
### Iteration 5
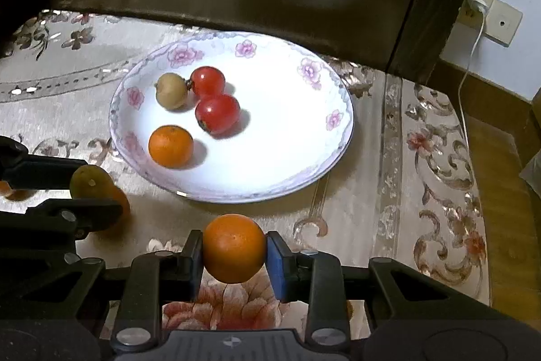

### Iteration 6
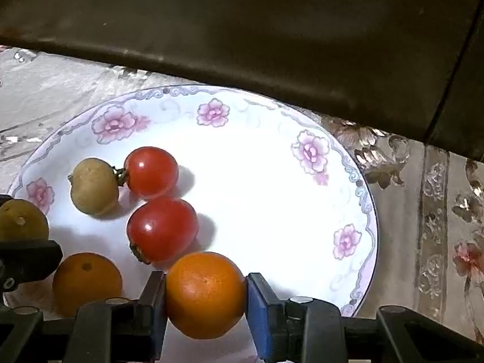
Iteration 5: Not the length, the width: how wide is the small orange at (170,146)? I'd say 31 millimetres.
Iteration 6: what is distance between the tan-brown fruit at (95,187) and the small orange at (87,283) About 57 millimetres apart.
